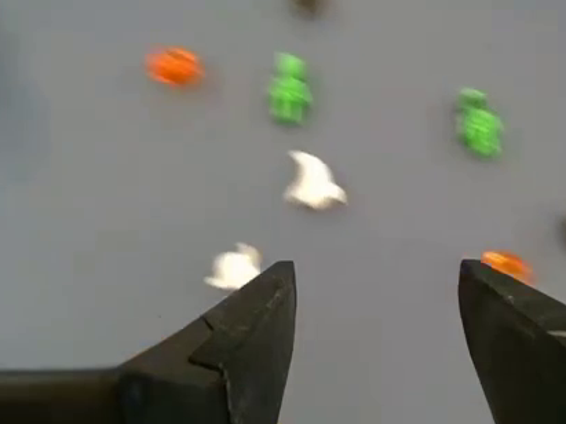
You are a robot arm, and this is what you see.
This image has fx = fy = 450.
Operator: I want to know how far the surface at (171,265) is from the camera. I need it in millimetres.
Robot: 237 mm
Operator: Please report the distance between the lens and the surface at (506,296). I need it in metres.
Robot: 0.079 m
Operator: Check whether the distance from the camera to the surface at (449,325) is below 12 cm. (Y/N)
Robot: N
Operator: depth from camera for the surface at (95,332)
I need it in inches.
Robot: 9.3 in
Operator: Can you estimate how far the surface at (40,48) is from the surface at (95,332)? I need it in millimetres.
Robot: 161 mm
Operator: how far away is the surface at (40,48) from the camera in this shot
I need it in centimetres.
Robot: 26.7 cm
